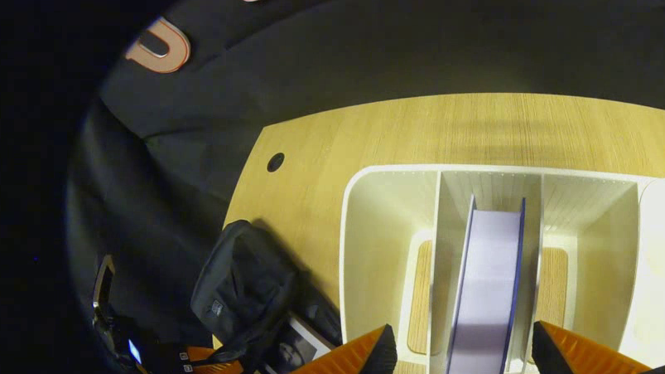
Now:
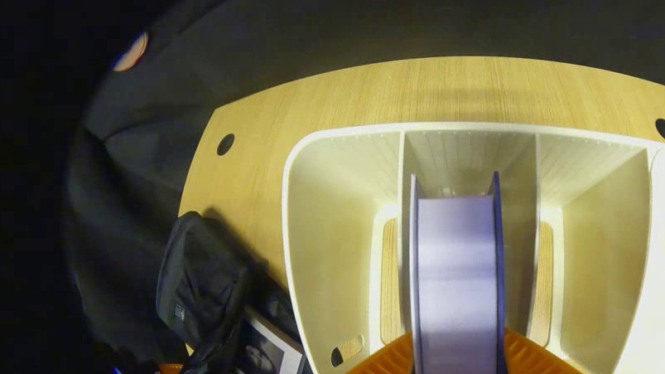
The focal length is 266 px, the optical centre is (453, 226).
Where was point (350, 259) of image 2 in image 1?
[389, 272]
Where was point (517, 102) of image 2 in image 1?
[542, 136]
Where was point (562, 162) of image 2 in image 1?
[569, 197]
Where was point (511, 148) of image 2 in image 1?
[527, 183]
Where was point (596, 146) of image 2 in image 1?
[593, 183]
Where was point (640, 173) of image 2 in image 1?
[634, 205]
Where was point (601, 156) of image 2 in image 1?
[601, 190]
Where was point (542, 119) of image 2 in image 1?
[563, 152]
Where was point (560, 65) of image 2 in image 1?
[582, 98]
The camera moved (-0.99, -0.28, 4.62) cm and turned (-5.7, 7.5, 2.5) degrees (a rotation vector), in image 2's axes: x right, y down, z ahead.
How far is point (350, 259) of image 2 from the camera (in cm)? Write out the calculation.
Match in image 1: (389, 272)
Lens distortion: too large to triangulate
Depth ≈ 26.7 cm
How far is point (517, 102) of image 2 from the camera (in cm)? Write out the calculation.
Match in image 1: (542, 136)
Lens distortion: too large to triangulate
Depth ≈ 35.2 cm
